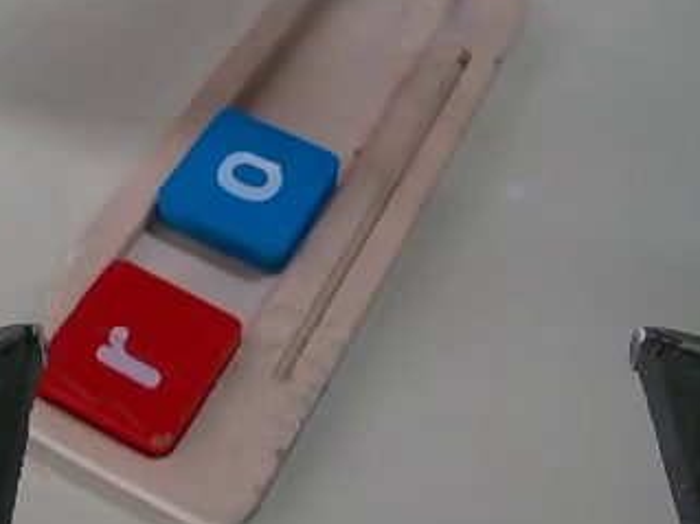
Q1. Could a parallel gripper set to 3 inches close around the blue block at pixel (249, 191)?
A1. Yes

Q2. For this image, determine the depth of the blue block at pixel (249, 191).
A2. About 18.9 centimeters.

